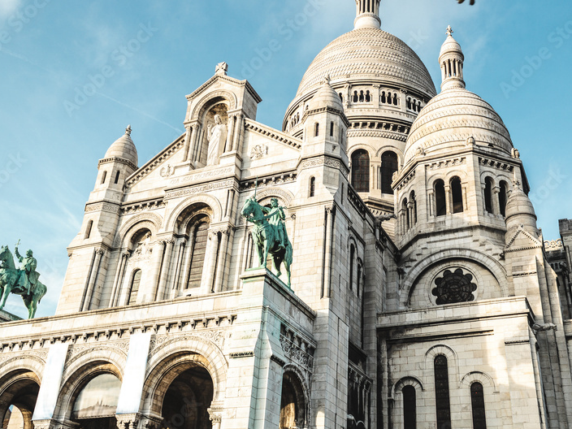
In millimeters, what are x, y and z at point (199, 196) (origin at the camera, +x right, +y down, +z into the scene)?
(-4058, -866, 30027)

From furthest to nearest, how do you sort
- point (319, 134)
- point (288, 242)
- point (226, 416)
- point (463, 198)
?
point (463, 198) → point (319, 134) → point (288, 242) → point (226, 416)

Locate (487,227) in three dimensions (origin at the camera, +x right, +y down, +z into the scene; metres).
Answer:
(10.58, 0.66, 32.68)

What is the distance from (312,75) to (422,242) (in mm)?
25208

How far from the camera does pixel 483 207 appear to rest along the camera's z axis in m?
33.5

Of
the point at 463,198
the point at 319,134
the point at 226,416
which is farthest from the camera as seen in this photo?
the point at 463,198

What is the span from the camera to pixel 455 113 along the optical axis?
37.8 metres

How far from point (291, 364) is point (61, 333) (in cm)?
910

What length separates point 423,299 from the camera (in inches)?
1277

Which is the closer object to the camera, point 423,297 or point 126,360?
point 126,360

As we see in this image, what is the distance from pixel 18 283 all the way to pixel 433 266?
20.0 m

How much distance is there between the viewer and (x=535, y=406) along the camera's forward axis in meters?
23.7

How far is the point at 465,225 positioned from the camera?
108 feet

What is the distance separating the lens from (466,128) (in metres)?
36.8

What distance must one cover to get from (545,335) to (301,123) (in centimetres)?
2703

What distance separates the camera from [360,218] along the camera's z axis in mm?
30094

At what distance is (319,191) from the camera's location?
26.7m

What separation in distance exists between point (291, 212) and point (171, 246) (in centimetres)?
597

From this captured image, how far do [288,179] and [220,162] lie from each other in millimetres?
3809

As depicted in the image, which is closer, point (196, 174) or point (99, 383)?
point (99, 383)

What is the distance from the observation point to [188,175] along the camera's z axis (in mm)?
31070

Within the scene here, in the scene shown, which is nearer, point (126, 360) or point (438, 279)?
point (126, 360)

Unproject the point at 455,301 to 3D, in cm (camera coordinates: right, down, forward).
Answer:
(863, 445, 3179)
